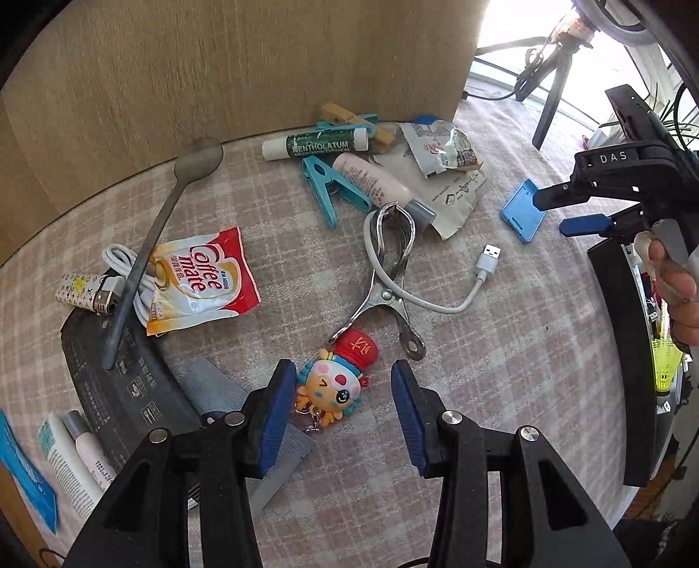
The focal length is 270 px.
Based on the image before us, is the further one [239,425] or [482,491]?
[239,425]

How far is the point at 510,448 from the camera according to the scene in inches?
2.46

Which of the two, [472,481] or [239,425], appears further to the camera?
[239,425]

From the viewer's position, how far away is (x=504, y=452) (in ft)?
0.200

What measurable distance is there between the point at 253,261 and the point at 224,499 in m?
0.160

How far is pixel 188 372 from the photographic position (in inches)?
5.99

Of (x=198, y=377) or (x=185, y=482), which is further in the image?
(x=198, y=377)

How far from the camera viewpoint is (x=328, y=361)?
0.149 m

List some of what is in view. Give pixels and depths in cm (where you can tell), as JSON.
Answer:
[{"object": "checked cloth", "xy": [503, 350]}, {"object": "doll keychain", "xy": [339, 379], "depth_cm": 14.6}]

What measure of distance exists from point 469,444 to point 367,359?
99 mm

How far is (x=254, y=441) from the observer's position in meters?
0.068

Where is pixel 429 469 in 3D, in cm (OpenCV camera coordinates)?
(2.2, 4.9, 6.1)

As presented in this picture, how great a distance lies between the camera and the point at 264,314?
17.3 cm

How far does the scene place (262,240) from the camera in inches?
7.40

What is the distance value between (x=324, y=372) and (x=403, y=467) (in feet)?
0.314

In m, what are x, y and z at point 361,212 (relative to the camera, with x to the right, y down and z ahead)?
(0.009, -0.066, 0.209)

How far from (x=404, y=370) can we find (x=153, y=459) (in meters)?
0.099

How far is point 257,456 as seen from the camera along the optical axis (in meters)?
0.063
